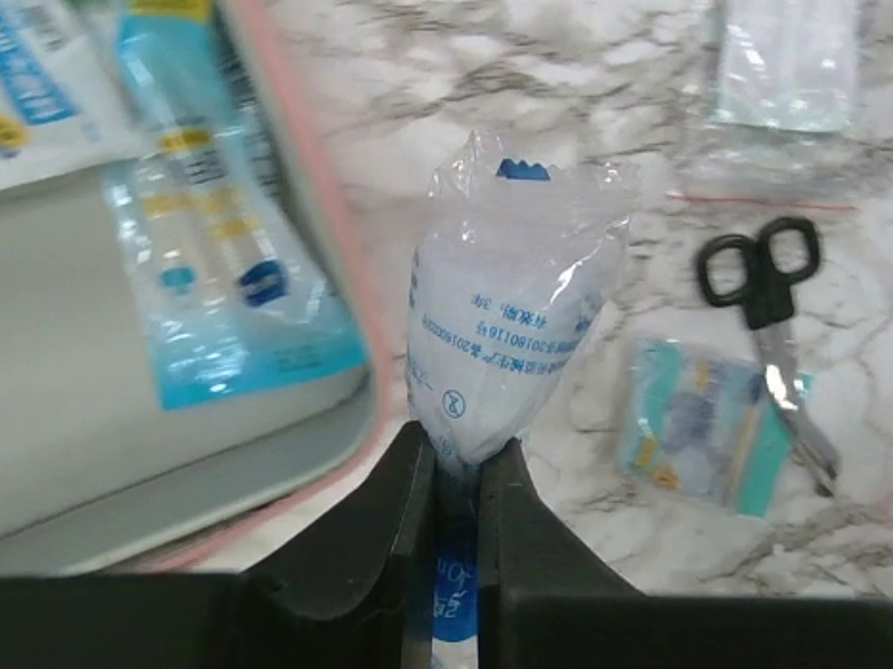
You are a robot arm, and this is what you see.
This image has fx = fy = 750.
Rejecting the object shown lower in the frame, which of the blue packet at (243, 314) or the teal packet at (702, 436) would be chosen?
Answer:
the blue packet
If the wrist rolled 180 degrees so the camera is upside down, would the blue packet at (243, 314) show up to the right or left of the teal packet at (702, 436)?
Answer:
right
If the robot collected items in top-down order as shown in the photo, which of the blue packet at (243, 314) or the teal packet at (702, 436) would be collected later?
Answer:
the teal packet
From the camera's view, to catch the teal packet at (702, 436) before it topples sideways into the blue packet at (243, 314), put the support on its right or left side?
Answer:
left
